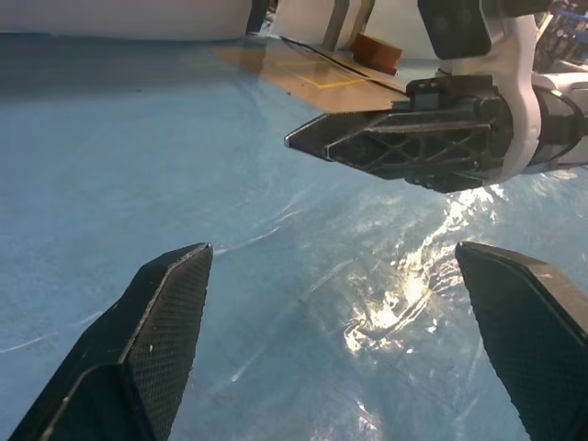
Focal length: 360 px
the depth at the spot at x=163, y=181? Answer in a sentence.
It's roughly 28.9cm from the lens.
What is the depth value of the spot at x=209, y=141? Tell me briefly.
Approximately 36.3cm.
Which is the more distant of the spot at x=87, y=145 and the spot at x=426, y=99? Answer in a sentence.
The spot at x=87, y=145 lies farther out.
